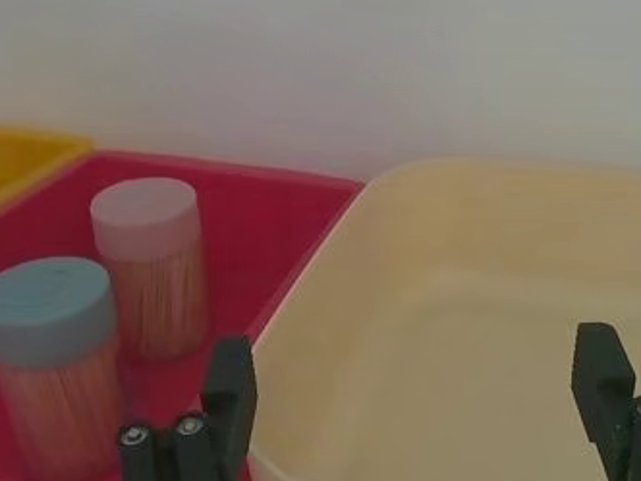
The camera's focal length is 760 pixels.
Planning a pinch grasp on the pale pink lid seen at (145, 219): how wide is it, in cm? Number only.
4.7
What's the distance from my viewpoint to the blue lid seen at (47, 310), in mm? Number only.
279
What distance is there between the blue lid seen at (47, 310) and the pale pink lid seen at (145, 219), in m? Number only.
0.077
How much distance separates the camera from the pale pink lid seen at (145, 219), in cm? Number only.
34.8
